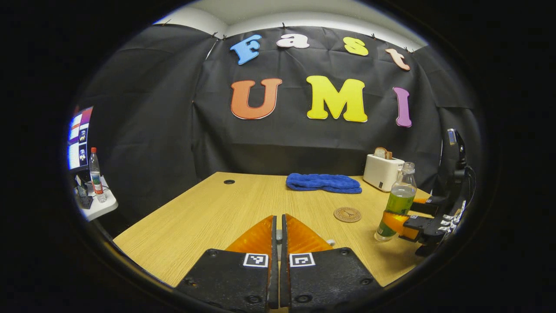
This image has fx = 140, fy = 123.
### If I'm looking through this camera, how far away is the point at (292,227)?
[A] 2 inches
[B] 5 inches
B

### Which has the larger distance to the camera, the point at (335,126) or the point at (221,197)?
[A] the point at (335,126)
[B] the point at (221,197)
A

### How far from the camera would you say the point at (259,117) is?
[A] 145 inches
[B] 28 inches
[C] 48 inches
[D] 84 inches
B

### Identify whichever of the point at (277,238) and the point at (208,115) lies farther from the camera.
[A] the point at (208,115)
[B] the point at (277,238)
A

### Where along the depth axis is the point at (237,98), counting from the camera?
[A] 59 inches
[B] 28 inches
B

